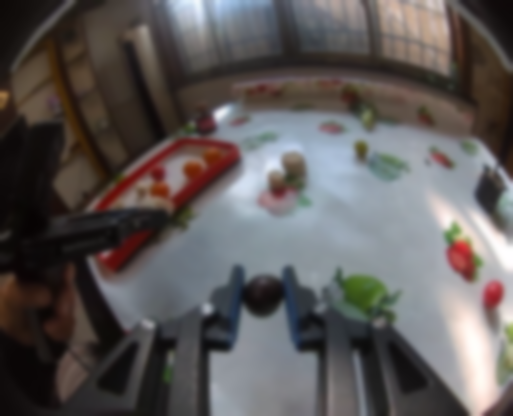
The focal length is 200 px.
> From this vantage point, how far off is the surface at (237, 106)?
64.9cm.
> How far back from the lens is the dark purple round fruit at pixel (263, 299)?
10.8cm.
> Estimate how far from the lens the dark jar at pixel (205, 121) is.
47.5cm.
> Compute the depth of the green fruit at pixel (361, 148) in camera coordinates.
29.1cm.
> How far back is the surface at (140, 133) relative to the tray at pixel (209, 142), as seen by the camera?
137.0cm.
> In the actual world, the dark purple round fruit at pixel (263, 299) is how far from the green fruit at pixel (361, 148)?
30.1cm.
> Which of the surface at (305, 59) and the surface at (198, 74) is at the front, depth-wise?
The surface at (305, 59).
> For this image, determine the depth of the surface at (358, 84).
42.7cm.
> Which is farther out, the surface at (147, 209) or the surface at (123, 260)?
The surface at (123, 260).
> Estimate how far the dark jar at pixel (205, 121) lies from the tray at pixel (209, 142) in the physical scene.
14.1cm.
